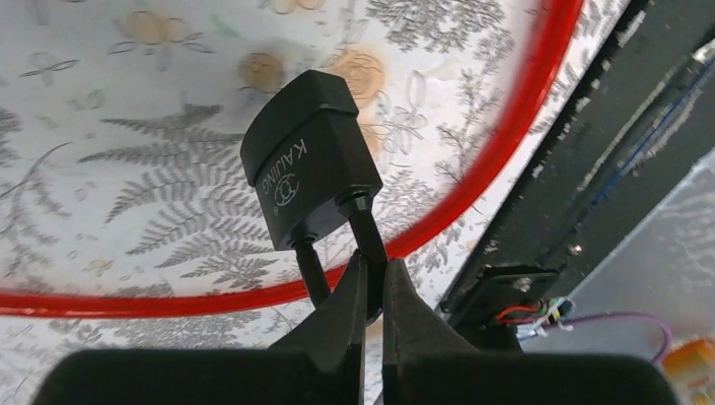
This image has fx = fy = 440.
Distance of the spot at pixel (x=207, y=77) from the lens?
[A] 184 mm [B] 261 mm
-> [A] 184 mm
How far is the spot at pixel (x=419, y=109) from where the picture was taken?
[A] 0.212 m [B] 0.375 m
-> [A] 0.212 m
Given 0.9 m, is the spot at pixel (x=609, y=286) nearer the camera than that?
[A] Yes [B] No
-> [A] Yes
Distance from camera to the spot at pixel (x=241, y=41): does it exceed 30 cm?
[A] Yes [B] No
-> [B] No
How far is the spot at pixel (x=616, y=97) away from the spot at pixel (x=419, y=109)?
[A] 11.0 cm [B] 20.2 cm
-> [A] 11.0 cm
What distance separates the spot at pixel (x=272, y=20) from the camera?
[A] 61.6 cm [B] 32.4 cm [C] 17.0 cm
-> [C] 17.0 cm
